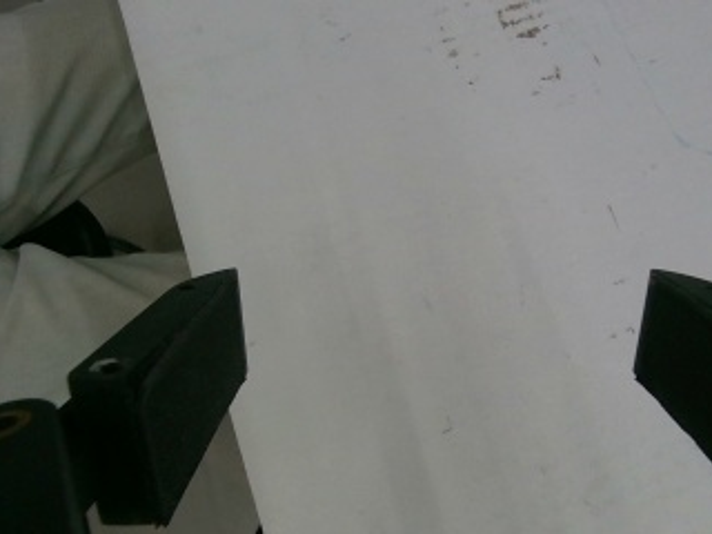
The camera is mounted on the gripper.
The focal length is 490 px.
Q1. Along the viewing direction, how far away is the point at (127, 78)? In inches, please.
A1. 17.9 inches.

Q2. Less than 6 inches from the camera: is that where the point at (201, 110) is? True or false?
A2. False

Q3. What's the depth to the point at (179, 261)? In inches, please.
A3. Depth: 16.1 inches.

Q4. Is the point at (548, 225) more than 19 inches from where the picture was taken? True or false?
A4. False

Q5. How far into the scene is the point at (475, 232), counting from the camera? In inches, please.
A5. Its depth is about 10.6 inches.

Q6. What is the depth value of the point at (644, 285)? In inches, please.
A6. Roughly 10.4 inches from the viewpoint.

